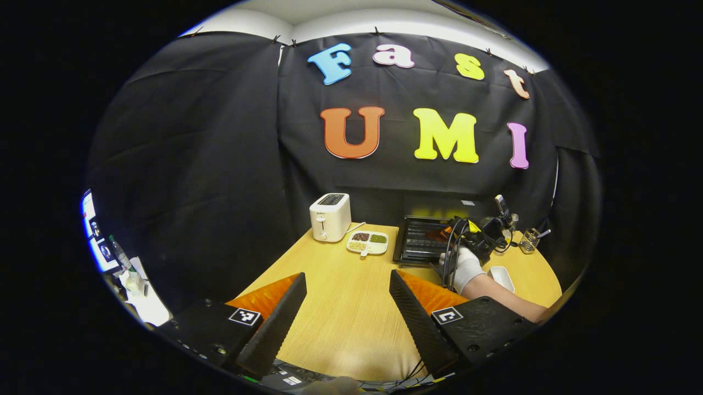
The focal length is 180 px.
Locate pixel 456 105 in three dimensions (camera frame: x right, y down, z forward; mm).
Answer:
(508, -527, 602)

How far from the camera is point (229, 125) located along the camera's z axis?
55.5 centimetres

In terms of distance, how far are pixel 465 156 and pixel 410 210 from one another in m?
0.485

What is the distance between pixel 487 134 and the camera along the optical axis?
1.961 feet

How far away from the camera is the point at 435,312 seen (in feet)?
0.225

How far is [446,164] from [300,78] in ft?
2.894

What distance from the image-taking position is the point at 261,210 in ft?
2.577

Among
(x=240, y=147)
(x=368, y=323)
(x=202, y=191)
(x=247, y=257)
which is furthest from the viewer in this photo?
(x=247, y=257)

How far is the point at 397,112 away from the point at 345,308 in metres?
0.865

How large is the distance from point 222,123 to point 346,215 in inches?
27.97

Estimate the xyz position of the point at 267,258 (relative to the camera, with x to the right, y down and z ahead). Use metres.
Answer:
(-0.459, 0.358, 0.852)

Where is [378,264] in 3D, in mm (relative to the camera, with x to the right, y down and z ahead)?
(90, 226, 519)

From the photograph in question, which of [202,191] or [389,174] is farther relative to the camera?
[389,174]

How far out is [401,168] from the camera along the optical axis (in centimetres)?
75.4

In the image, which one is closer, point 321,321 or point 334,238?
point 321,321

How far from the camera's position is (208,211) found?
22.35 inches

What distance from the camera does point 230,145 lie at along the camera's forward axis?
0.587 metres

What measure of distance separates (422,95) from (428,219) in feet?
2.189

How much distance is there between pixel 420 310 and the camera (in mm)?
78

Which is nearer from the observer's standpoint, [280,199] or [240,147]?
[240,147]

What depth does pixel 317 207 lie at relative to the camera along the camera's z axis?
0.622 metres

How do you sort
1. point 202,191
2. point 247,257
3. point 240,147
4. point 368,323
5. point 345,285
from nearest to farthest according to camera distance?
1. point 368,323
2. point 345,285
3. point 202,191
4. point 240,147
5. point 247,257

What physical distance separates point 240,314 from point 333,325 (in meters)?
0.346
